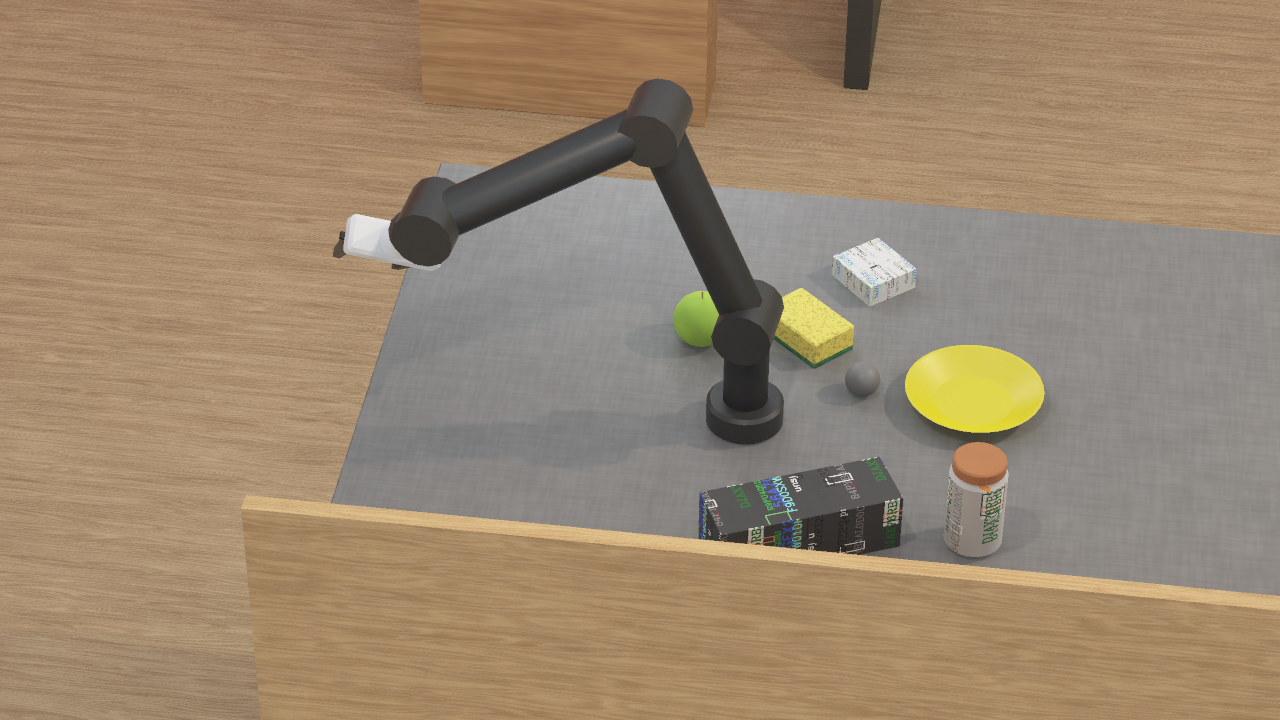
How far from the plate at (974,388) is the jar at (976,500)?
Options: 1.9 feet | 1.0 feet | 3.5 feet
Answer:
1.0 feet
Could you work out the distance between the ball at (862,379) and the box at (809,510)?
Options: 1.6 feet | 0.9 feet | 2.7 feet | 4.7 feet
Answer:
0.9 feet
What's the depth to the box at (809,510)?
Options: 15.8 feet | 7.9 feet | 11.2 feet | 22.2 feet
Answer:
11.2 feet
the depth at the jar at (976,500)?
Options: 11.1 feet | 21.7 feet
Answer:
11.1 feet
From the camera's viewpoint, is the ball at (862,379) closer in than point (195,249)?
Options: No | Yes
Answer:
Yes
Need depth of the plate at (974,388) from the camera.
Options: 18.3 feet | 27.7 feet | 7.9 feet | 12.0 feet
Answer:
12.0 feet
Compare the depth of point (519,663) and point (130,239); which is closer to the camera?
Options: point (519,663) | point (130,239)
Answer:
point (519,663)
